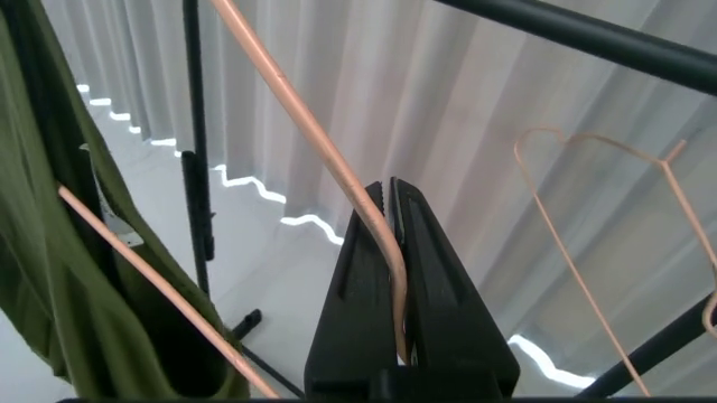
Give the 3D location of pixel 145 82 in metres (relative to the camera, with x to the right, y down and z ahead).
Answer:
(-0.992, -0.567, 1.691)

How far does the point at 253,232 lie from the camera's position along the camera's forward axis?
1.546 m

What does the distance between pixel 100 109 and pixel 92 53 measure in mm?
291

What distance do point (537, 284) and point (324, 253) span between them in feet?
2.655

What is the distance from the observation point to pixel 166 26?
4.884ft

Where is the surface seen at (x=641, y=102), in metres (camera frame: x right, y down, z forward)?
(0.662, -0.233, 0.829)

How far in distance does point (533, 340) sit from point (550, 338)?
6.5 cm

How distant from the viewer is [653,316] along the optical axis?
102.0cm

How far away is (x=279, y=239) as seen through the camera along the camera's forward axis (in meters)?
1.547

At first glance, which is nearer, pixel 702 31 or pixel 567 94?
pixel 702 31

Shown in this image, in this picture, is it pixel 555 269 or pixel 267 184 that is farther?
pixel 267 184

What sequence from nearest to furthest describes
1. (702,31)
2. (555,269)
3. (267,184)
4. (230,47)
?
(702,31)
(555,269)
(230,47)
(267,184)

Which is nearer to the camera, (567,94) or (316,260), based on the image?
(567,94)

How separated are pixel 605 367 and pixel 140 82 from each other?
2224mm

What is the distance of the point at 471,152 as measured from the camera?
3.609 feet

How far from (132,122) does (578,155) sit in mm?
2024

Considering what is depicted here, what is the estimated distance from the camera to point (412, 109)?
113.3 centimetres

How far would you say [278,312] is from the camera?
4.219 ft

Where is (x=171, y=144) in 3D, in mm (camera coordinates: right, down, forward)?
(-945, -297, 1856)

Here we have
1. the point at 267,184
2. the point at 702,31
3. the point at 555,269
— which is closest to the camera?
the point at 702,31

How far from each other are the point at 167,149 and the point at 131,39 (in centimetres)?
51.8

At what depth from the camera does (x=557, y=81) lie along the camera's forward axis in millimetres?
896

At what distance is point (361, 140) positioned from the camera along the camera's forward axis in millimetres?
1301
